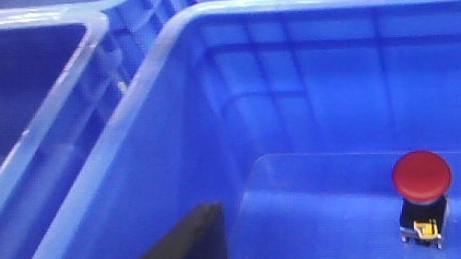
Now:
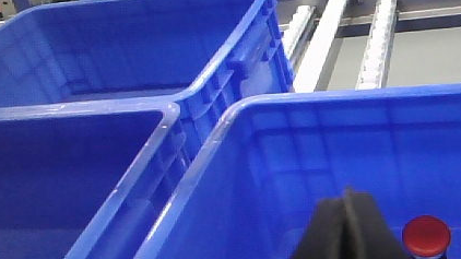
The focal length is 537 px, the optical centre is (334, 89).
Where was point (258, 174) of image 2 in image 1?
[216, 98]
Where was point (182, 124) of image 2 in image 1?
[116, 38]
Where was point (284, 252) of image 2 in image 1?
[255, 183]
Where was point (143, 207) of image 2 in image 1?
[65, 154]
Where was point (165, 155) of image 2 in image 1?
[94, 82]
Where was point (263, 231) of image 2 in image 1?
[228, 162]
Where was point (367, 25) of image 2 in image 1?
out of view
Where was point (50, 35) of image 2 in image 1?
out of view
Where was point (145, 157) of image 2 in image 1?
[63, 91]
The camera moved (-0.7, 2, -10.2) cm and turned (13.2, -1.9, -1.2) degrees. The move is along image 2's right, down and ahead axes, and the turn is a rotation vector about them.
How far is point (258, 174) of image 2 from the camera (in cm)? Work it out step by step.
In image 1: (216, 98)
Lens distortion: small
Corrected for the turn = (216, 98) rotated by (-13.2, 1.9, 1.2) degrees = (230, 222)
Shift in y = 222 - 174 = 48 px
Pixels from centre = 222 - 89 = 133 px
Depth = (focal length × move down - pixels from centre × move ahead) / shift = (537 × 2 - 133 × (-10.2)) / 48 = (1074 - (-1356.6)) / 48 = 2430.6 / 48 = 50.6 cm
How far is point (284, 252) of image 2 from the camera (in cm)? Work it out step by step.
In image 1: (255, 183)
Lens distortion: small
Corrected for the turn = (255, 183) rotated by (-13.2, 1.9, 1.2) degrees = (265, 316)
Shift in y = 316 - 252 = 64 px
Pixels from centre = 316 - 89 = 227 px
Depth = (focal length × move down - pixels from centre × move ahead) / shift = (537 × 2 - 227 × (-10.2)) / 64 = (1074 - (-2315.4)) / 64 = 3389.4 / 64 = 53.0 cm
